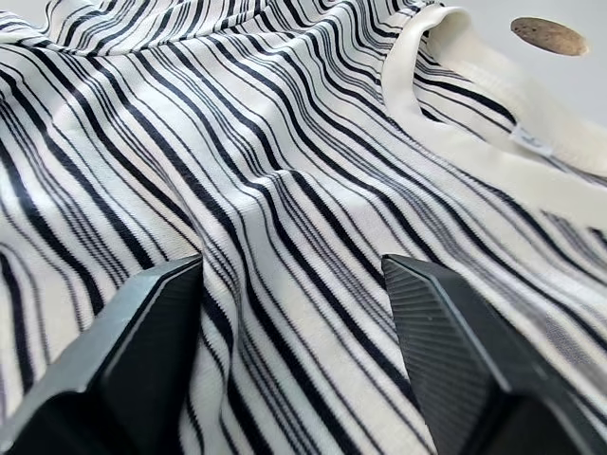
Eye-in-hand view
Query: Could you estimate how far pixel (358,273) is from the camera? [inches] No need to be exact.
Result: Approx. 4 in
Query: is pixel (125,13) closer than 4 in to the camera
Result: No
Query: Measure how far pixel (358,273) and pixel (460,160) are from each other. [inches] No need to be exact.
Result: Approx. 3 in
Query: What's the distance to pixel (105,156) from the camera position? [inches] No need to be exact.
Result: Approx. 5 in
